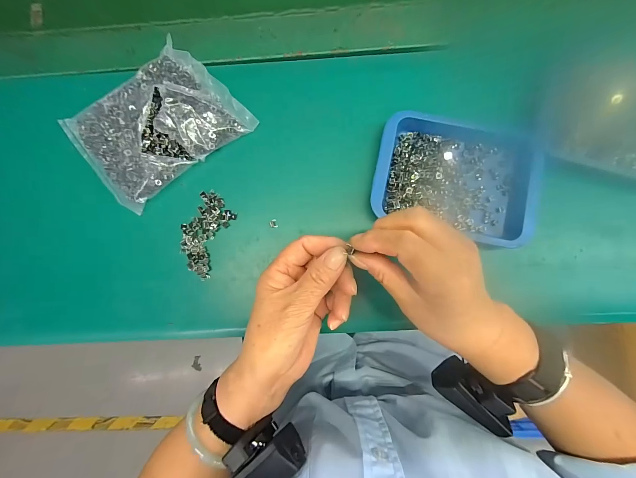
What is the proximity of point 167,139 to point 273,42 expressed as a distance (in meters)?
0.163

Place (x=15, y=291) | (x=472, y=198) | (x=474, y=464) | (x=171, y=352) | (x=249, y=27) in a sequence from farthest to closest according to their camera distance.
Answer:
(x=171, y=352)
(x=15, y=291)
(x=249, y=27)
(x=472, y=198)
(x=474, y=464)

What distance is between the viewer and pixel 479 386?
0.235 meters

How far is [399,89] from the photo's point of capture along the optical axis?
13.73 inches

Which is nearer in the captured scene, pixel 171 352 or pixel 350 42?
pixel 350 42

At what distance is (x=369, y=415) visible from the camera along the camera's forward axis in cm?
25.7

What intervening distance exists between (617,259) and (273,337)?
0.351 metres

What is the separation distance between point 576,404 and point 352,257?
0.216 meters

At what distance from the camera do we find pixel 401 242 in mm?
184

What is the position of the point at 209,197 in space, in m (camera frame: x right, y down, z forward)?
(-0.117, -0.045, 0.312)

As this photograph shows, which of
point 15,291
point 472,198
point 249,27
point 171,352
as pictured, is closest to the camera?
point 472,198

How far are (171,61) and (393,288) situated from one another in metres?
0.328

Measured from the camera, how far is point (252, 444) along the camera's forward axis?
8.47 inches

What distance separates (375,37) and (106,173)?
32.8 cm

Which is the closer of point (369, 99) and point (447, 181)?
point (447, 181)

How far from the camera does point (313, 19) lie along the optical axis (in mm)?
322

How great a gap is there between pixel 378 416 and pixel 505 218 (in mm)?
231

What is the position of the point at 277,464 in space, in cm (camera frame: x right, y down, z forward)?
(-3.0, 16.2, 20.8)

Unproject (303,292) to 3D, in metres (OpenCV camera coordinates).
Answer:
(-0.011, 0.039, 0.212)

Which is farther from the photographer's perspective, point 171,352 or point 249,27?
point 171,352

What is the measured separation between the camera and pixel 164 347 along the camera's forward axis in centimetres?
189.8

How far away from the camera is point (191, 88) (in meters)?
0.310

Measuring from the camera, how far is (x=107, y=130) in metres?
0.306
